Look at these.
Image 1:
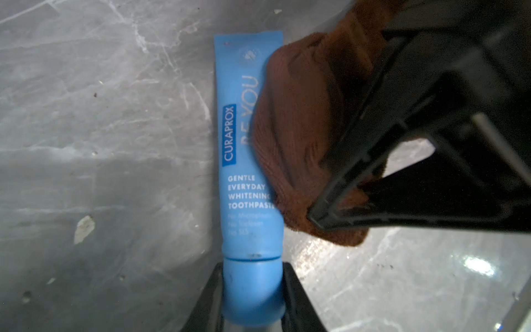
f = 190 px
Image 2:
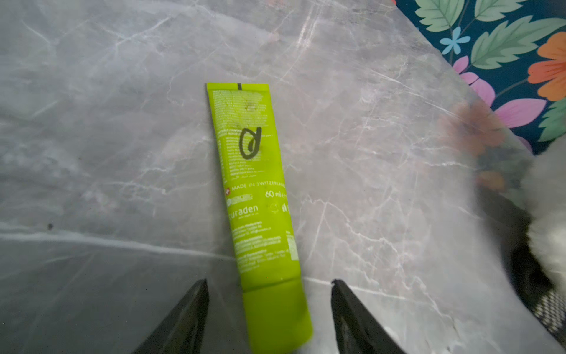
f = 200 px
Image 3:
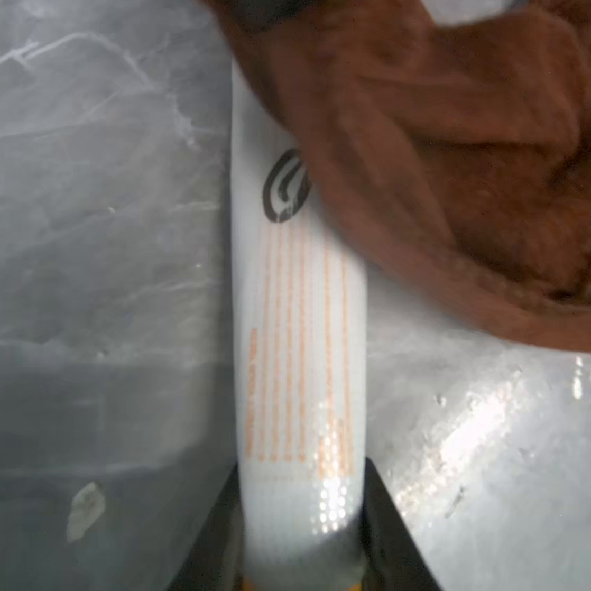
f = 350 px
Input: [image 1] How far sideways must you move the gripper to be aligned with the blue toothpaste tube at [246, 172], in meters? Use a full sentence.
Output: In the left-right direction, the blue toothpaste tube at [246, 172] is displaced from the claw by 0.006 meters left.
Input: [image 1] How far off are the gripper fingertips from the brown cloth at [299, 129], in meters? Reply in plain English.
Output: Straight-line range from the fingertips to the brown cloth at [299, 129]: 0.070 meters.
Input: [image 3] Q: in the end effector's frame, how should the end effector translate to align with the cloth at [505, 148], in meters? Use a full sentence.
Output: In its own frame, the gripper should go toward the cloth at [505, 148] by 0.055 meters right and 0.073 meters up.
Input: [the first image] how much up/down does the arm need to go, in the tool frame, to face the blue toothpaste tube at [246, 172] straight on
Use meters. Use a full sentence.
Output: The gripper's vertical error to the blue toothpaste tube at [246, 172], expressed in its own frame, is 0.045 meters up.
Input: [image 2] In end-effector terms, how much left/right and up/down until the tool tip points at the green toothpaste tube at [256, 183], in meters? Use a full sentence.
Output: Depth aside, aligning with the green toothpaste tube at [256, 183] needs a move of 0.010 meters left and 0.040 meters up.
